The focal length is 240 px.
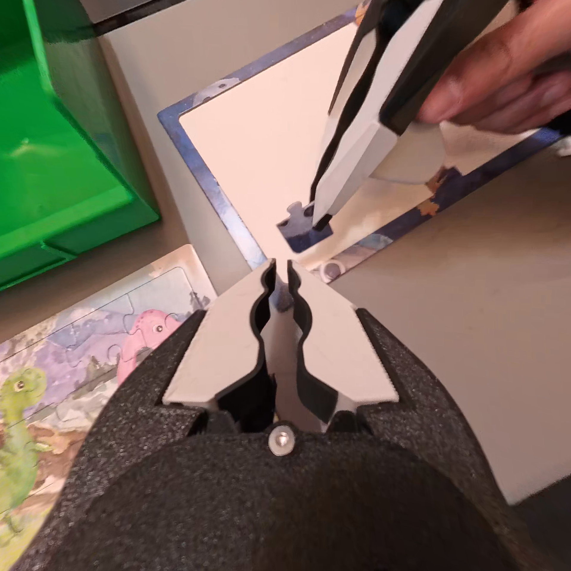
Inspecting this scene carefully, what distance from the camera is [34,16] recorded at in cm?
10.6

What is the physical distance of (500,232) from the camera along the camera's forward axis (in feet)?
0.566

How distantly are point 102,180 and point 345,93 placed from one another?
0.671 feet

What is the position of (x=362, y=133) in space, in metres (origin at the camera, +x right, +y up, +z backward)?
(0.035, 0.069, -0.109)

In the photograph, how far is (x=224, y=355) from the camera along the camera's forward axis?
0.076m

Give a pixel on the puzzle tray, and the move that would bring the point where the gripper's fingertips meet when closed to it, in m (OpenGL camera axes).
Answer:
[247,148], offset (-0.032, 0.103, -0.052)

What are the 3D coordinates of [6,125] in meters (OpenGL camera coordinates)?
(-0.264, 0.152, -0.227)

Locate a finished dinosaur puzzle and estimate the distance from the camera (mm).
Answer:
(93, 340), 175 mm

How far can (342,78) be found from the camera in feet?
0.474

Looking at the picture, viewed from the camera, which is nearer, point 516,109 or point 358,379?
point 358,379

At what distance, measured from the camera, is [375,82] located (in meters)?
0.109

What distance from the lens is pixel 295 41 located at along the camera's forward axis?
228mm

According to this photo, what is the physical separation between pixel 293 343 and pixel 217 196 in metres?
0.132

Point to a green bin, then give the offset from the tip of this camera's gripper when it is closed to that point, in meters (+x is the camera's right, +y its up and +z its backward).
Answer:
[61, 154], offset (-0.201, 0.103, -0.063)

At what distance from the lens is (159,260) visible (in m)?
0.186

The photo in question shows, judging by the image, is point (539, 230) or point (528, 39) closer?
point (528, 39)

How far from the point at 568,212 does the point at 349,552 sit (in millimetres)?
253

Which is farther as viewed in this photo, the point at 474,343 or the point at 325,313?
the point at 474,343

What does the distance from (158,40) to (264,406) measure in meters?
0.356

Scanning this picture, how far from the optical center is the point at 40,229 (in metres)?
0.141
